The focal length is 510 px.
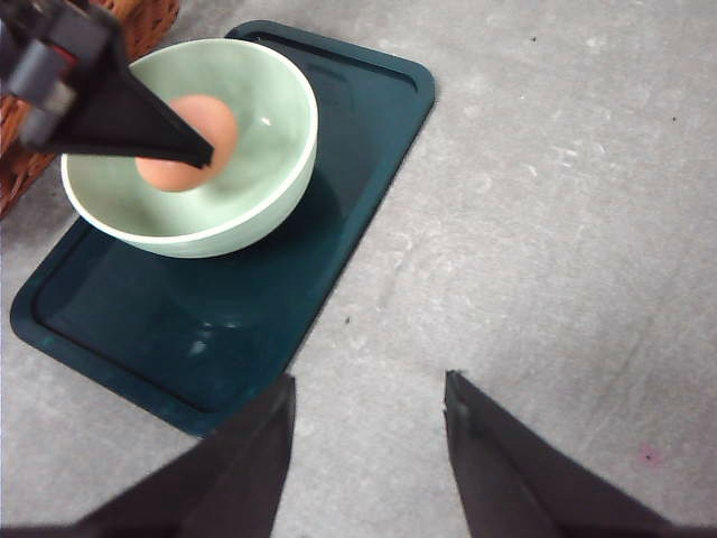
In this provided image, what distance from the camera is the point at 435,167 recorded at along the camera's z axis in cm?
31.5

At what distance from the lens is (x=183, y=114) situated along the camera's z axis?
0.25 m

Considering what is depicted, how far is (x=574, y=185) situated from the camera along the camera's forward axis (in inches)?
11.85

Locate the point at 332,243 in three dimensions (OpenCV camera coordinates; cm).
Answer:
(-2.1, -1.4, 29.4)

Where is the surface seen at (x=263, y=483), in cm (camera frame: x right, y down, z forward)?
(-2.0, 4.1, 9.6)

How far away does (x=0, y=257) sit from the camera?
0.31 meters

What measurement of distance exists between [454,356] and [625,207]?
0.13m

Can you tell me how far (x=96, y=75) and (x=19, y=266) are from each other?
173mm

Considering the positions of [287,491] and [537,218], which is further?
[537,218]

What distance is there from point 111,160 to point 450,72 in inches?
8.75

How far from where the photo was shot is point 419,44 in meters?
0.36

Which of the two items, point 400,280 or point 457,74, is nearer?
point 400,280

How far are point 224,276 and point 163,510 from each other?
230mm

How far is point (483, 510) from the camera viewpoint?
9.4 centimetres

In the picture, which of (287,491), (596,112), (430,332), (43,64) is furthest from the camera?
(596,112)

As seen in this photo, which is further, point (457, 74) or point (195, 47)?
point (457, 74)

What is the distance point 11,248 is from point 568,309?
33.2 cm

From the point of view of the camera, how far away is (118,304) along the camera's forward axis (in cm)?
29.0

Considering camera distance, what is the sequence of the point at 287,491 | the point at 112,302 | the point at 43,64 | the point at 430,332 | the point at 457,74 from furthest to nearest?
the point at 457,74 → the point at 112,302 → the point at 430,332 → the point at 287,491 → the point at 43,64

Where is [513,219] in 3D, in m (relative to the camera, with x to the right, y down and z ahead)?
(0.085, -0.028, 0.295)

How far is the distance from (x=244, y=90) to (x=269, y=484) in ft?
0.84

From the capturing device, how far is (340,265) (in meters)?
0.29

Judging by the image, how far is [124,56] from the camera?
0.20m
